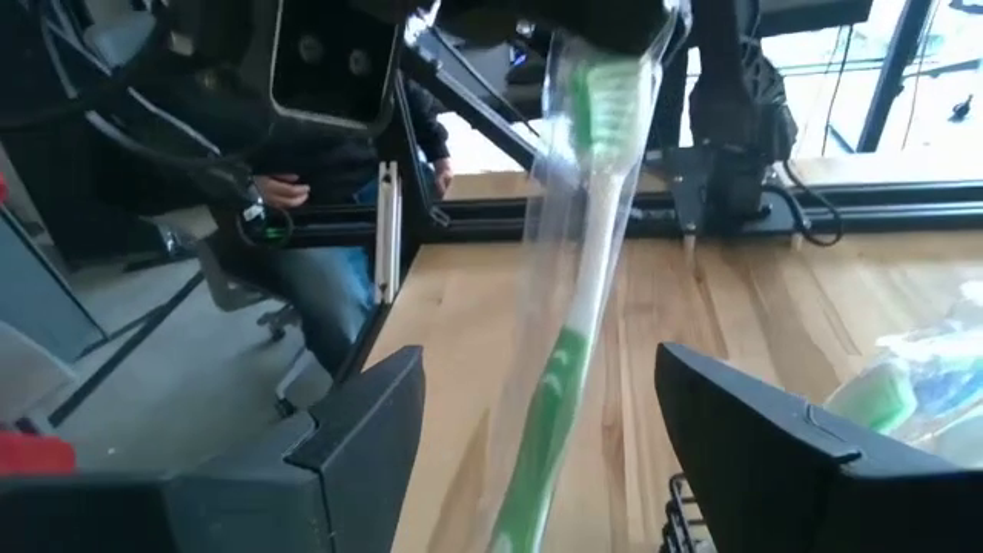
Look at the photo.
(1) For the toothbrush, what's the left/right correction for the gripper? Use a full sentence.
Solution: The left-right offset of the toothbrush with respect to the end effector is 1.0 cm right.
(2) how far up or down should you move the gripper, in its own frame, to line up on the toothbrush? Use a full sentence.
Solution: Seen from the wrist camera, the toothbrush sits off the gripper axis vertically, at 5.5 cm up.
